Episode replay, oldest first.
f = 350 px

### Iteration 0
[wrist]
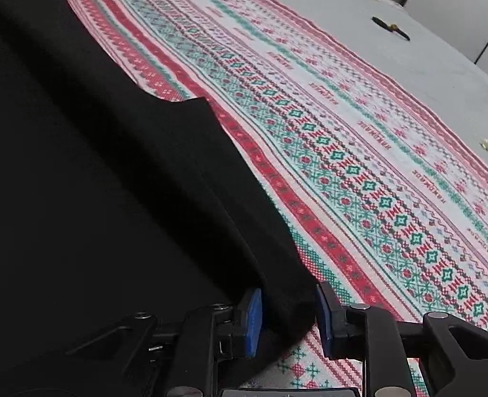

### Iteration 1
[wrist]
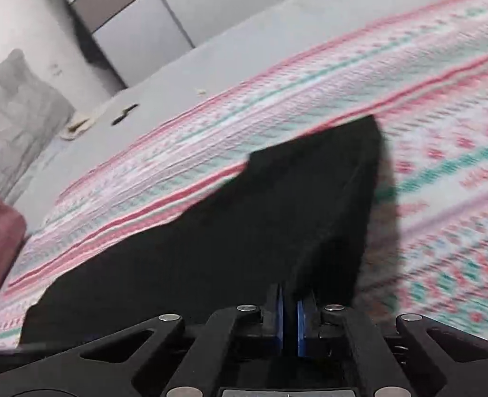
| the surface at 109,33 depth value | 80.9 in |
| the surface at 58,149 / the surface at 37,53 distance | 31.6 in |
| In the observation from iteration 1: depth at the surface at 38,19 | 70.9 in |
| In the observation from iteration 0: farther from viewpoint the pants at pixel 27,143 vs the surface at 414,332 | the pants at pixel 27,143 |
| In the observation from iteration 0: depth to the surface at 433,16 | 62.5 in |
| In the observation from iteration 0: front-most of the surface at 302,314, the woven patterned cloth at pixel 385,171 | the surface at 302,314 |
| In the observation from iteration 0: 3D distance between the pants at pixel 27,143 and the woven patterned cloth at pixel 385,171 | 9.4 in |
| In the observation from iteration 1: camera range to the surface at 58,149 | 58.7 in |
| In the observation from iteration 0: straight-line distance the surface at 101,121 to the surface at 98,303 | 3.6 in |
